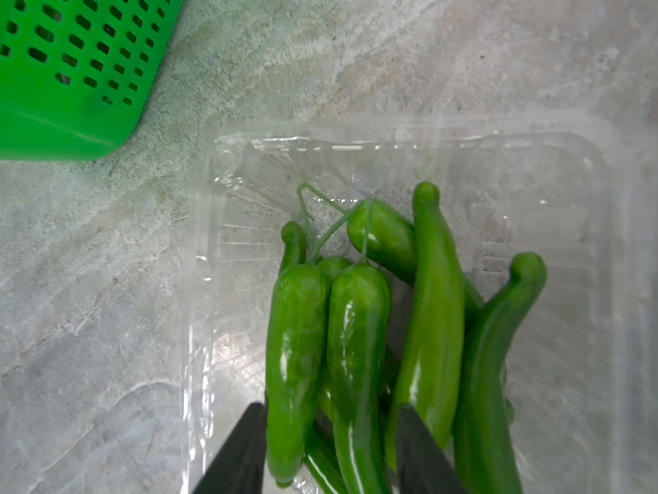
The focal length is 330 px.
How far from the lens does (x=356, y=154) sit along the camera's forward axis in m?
0.160

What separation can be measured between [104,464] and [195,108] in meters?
0.190

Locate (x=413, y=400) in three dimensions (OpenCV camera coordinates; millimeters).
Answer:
(29, 49, 117)

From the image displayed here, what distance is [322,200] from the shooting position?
16.4 cm

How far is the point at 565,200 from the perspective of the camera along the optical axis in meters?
0.140

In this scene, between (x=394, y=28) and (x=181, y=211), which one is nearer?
(x=394, y=28)

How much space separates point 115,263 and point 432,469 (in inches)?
7.43

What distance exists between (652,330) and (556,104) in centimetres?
9.6

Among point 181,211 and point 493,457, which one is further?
point 181,211

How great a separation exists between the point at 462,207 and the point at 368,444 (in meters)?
0.100

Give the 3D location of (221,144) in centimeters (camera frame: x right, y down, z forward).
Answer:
(-5.7, -5.1, 17.6)

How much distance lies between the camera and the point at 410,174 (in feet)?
0.507

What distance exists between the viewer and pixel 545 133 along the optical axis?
142 millimetres

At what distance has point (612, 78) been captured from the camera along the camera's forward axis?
136 millimetres

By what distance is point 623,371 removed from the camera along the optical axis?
0.445 ft

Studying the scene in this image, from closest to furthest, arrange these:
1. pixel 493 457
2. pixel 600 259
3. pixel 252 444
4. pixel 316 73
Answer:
pixel 252 444, pixel 493 457, pixel 600 259, pixel 316 73

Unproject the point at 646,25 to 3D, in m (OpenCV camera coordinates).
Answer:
(0.134, -0.087, 0.133)

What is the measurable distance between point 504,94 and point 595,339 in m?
0.106

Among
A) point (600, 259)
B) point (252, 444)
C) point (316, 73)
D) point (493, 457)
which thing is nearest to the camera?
point (252, 444)

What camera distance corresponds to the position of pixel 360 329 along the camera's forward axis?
0.382 feet

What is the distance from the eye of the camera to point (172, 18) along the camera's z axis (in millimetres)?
169

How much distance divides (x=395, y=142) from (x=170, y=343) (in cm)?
15.3

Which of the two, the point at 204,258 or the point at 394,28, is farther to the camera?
the point at 204,258
